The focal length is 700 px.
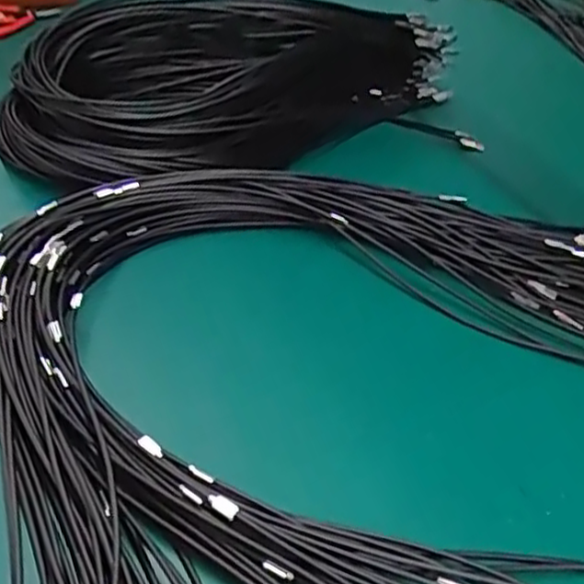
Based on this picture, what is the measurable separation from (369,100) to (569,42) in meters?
0.371

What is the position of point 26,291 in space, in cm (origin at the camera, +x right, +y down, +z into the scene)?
(-18.2, -0.1, 48.1)

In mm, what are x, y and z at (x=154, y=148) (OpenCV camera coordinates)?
(-117, -122, 602)

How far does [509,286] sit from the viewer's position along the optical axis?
0.562 m

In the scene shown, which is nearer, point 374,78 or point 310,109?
point 310,109

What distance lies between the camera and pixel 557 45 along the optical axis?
3.106 ft

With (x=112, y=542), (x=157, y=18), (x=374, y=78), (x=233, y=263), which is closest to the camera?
(x=112, y=542)

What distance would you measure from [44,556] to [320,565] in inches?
5.79

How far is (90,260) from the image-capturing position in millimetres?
520

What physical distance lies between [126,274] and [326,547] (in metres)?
0.267

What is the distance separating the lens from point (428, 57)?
0.789m

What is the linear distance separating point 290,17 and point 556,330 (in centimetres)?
40.7

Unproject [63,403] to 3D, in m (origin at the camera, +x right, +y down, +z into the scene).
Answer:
(-0.138, 0.067, 0.423)

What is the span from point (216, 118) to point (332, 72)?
0.474ft

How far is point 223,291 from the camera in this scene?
553 mm

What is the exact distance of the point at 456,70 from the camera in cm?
81.9

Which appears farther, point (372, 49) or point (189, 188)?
point (372, 49)

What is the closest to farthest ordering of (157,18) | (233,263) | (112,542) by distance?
(112,542)
(233,263)
(157,18)

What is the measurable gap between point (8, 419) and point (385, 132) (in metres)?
0.487

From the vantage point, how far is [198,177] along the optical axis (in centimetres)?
58.8

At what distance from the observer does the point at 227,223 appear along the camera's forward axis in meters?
0.587

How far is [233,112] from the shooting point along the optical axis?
62.7 centimetres

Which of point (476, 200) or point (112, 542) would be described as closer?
point (112, 542)
